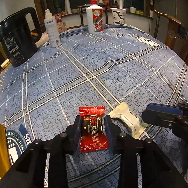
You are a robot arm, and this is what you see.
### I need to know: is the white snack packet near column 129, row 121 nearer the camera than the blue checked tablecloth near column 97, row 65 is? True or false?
True

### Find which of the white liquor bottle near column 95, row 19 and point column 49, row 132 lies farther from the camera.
The white liquor bottle near column 95, row 19

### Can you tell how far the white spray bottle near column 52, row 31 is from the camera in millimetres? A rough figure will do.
251 mm

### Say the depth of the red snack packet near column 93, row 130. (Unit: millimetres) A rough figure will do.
110 mm

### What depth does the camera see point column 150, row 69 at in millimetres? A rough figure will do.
193 mm

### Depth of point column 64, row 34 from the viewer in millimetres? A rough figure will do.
329 mm

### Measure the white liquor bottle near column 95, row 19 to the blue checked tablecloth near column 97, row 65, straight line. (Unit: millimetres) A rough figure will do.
284 mm

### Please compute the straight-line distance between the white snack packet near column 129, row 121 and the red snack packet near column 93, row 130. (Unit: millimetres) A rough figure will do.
51 mm

